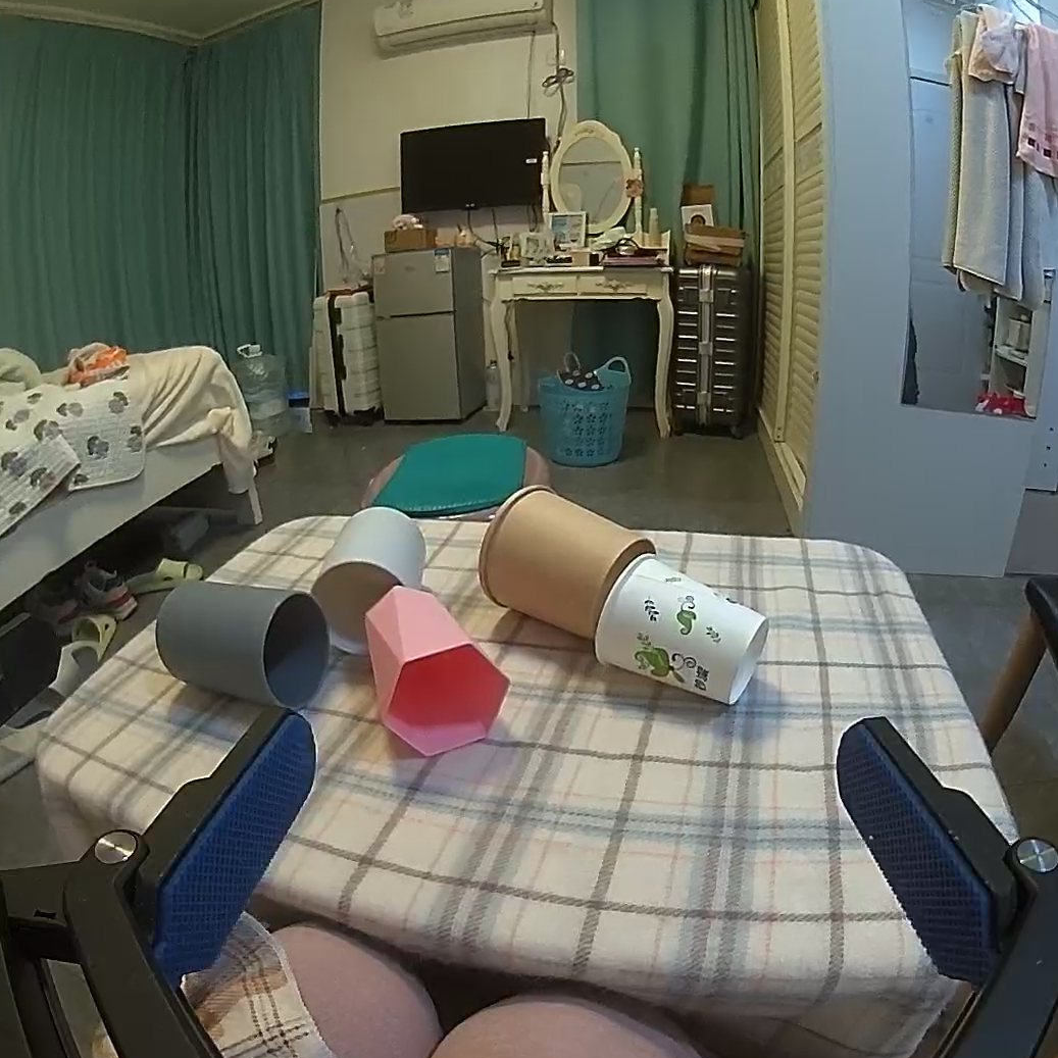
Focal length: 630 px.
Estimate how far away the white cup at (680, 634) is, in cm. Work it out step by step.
Physical size ~ 6.0 cm
Opposite edges: (663, 683), (699, 582)
Size in the image = sqrt((699 - 663)**2 + (683 - 582)**2) = 107 px
Distance from the camera = focal length * physical size / size in the image = 630 * 6.0 / 107 = 35.3 cm
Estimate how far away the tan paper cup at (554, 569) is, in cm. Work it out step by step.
Physical size ~ 7.6 cm
Opposite edges: (532, 615), (585, 509)
Size in the image = sqrt((585 - 532)**2 + (615 - 509)**2) = 119 px
Distance from the camera = focal length * physical size / size in the image = 630 * 7.6 / 119 = 40.2 cm
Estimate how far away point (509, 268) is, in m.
2.494
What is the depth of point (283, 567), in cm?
52.1
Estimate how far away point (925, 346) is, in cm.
129.7
